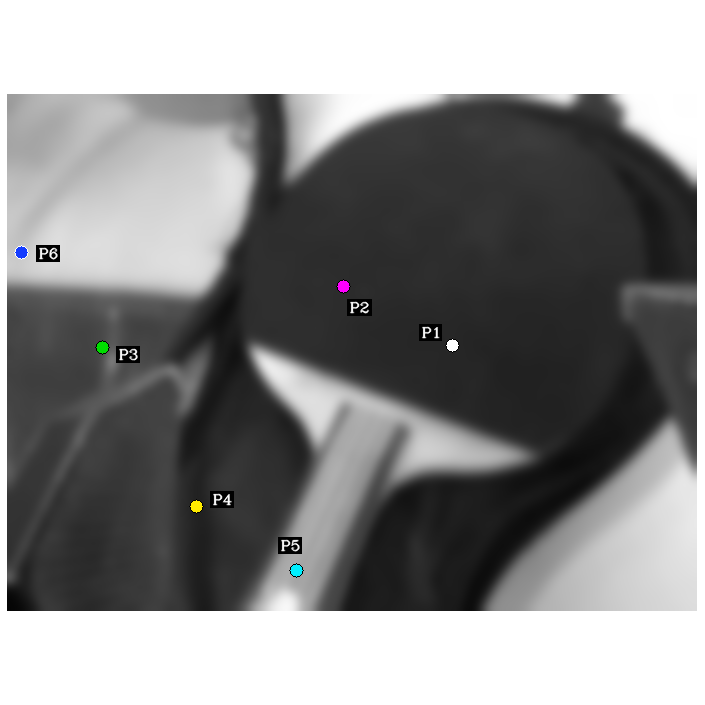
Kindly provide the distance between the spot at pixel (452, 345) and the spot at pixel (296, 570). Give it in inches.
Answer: Roughly 3.6in
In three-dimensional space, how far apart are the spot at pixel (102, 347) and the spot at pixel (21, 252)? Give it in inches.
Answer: Roughly 2.6in
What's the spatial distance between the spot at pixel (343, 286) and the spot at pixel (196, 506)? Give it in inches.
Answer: Roughly 3.7in
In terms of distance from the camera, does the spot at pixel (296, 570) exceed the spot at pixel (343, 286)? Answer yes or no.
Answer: No
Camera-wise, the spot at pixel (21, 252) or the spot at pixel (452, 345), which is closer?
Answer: The spot at pixel (452, 345)
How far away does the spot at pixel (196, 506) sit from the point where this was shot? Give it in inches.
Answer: Roughly 8.7in
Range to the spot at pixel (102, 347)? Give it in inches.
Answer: Roughly 9.9in
